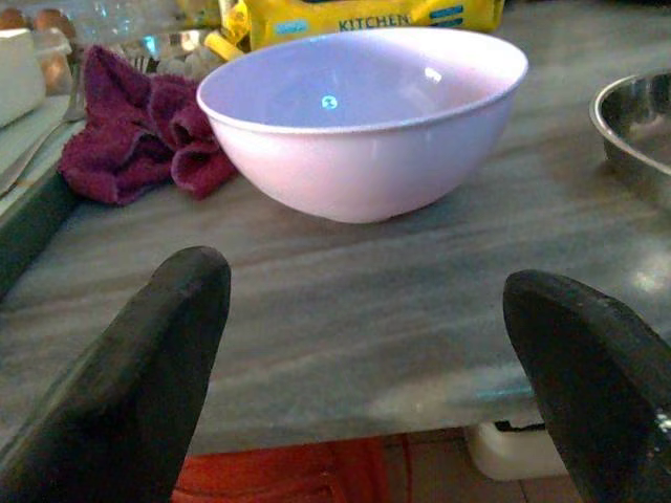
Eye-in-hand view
**Question:** What's the distance from my viewpoint to pixel <543, 85>? Roughly is fine. Reply in plain English.
**Answer:** It's 12 inches away.

**Question:** whats closer to the camera pixel <447, 357> or pixel <514, 315>
Reply in plain English.
**Answer:** The nearer one is pixel <514, 315>.

**Question:** Measure how much further back pixel <589, 17> is relative to pixel <432, 21>. Roughly is fine. Reply in plain English.
**Answer:** Something like 3 inches.

